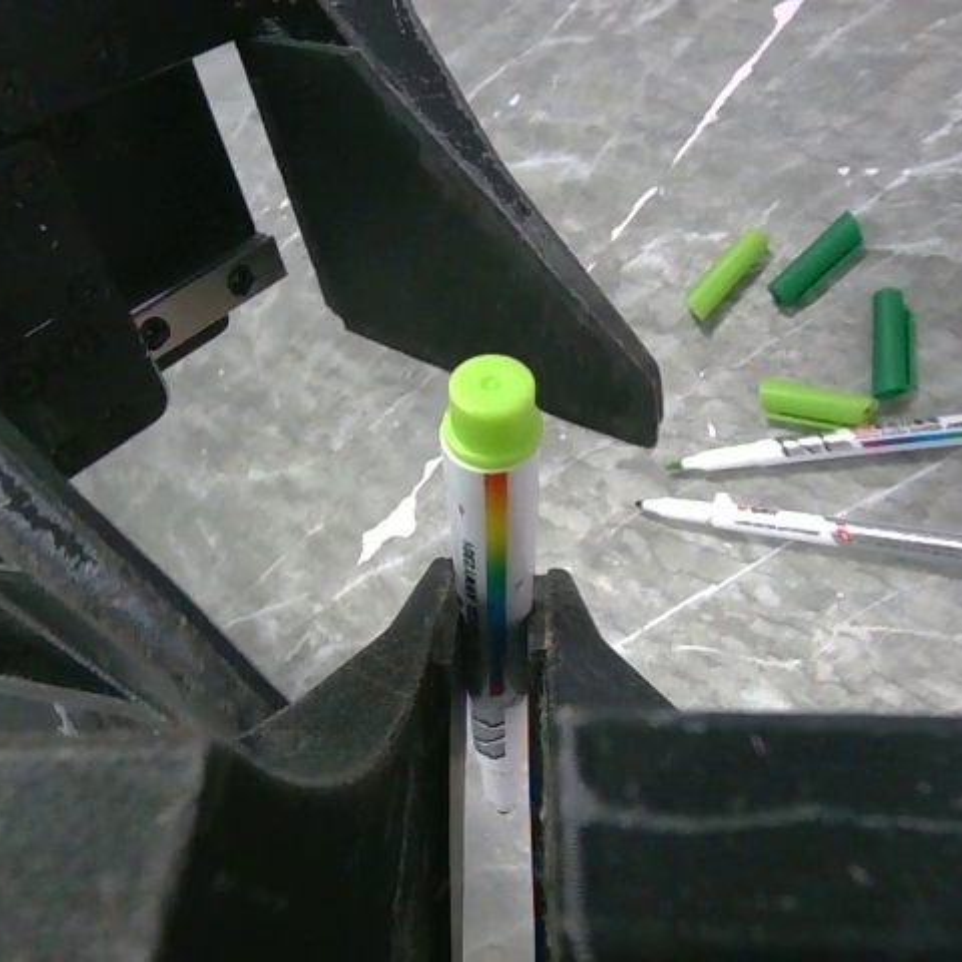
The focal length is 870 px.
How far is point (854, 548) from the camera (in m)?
0.306
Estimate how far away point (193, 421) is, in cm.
47.0
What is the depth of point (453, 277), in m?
0.138
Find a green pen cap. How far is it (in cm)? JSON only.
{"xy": [802, 405], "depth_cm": 32.4}
